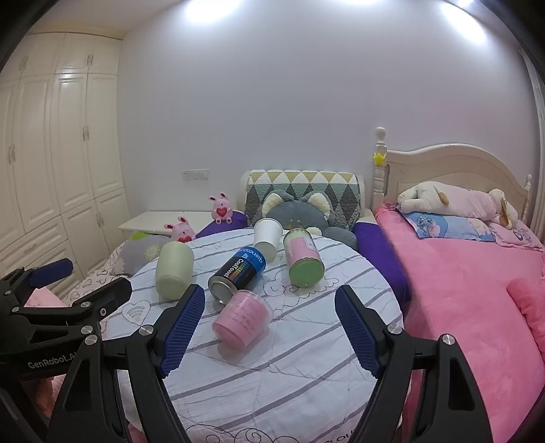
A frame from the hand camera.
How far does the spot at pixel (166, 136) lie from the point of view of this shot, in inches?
55.4
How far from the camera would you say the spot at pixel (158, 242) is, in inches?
46.3
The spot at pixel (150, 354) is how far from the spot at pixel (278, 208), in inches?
41.0
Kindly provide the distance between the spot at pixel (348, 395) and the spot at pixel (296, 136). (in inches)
50.8
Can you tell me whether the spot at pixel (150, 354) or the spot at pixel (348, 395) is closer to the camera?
spot at pixel (150, 354)
